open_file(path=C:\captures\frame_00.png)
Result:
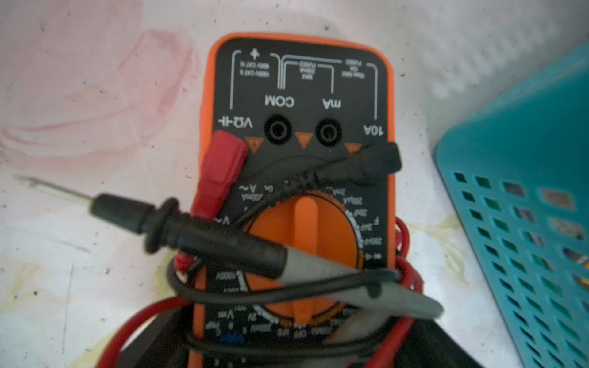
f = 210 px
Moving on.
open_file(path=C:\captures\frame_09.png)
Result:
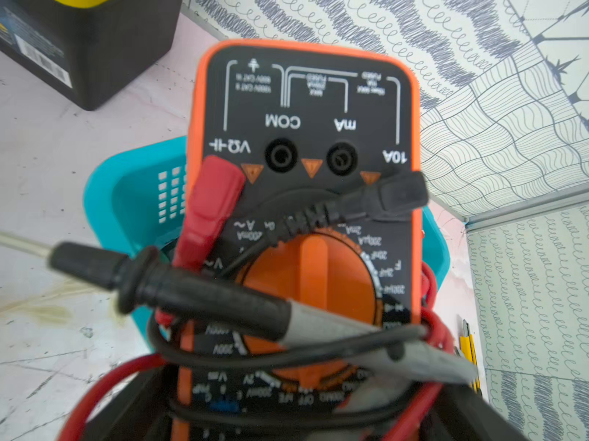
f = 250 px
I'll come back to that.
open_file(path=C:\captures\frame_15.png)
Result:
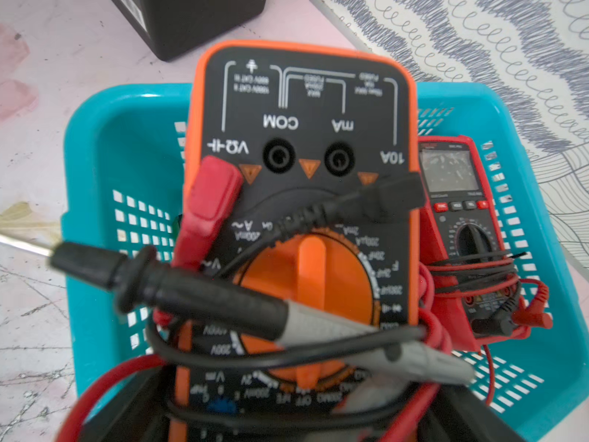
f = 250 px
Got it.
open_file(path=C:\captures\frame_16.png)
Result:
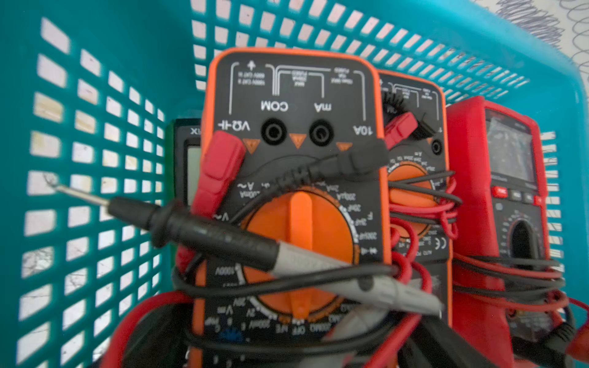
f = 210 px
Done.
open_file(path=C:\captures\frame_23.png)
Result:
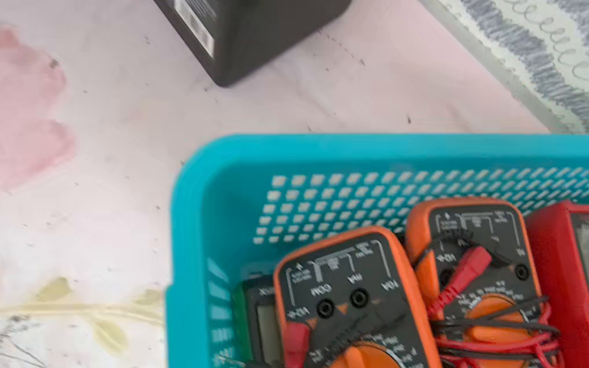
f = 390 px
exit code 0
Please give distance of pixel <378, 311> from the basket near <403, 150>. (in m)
~0.08 meters

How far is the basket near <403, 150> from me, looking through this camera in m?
0.21 meters, roughly.

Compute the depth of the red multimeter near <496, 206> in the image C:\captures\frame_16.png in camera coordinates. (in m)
Roughly 0.14 meters from the viewpoint.

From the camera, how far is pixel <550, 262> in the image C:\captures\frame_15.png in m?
0.23 meters from the camera.

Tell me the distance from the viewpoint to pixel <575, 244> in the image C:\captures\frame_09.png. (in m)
The camera is 0.53 meters from pixel <575, 244> in the image C:\captures\frame_09.png.

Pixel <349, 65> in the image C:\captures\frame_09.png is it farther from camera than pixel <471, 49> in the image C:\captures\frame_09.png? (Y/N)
N.

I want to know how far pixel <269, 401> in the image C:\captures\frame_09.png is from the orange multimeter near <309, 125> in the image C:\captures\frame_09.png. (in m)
Looks like 0.08 meters.

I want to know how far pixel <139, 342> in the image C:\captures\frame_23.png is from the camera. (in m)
Close to 0.24 meters.

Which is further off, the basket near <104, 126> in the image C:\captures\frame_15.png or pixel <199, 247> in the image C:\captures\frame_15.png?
It would be the basket near <104, 126> in the image C:\captures\frame_15.png.

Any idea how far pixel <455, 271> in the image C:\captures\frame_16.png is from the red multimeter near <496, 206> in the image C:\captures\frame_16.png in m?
It's about 0.05 meters.

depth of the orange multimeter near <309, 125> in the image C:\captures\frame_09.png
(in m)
Roughly 0.08 meters from the viewpoint.

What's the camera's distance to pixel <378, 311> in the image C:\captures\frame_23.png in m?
About 0.19 meters from the camera.

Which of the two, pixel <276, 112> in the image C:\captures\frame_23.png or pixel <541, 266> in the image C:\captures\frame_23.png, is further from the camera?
Pixel <276, 112> in the image C:\captures\frame_23.png sits farther back.

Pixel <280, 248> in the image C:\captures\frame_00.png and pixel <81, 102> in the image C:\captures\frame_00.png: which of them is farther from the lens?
Pixel <81, 102> in the image C:\captures\frame_00.png is more distant.

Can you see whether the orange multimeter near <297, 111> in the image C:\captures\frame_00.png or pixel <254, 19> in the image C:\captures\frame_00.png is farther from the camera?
I think pixel <254, 19> in the image C:\captures\frame_00.png.

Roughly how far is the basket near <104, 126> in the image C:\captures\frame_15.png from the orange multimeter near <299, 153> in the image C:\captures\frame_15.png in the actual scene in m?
0.12 meters or so.

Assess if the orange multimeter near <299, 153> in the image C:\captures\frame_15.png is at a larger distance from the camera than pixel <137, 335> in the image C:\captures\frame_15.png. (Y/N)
N.

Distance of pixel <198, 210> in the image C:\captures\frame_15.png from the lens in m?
About 0.06 meters.

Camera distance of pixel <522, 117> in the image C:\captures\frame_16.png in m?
Maybe 0.16 meters.

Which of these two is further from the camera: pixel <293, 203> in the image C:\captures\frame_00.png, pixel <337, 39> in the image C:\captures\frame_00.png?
Pixel <337, 39> in the image C:\captures\frame_00.png lies farther out.

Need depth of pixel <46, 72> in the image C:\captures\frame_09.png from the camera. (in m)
Roughly 0.22 meters from the viewpoint.

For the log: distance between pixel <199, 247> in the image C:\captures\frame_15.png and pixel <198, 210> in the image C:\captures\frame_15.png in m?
About 0.01 meters apart.

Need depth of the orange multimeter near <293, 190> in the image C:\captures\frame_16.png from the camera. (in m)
It's roughly 0.07 meters from the lens.

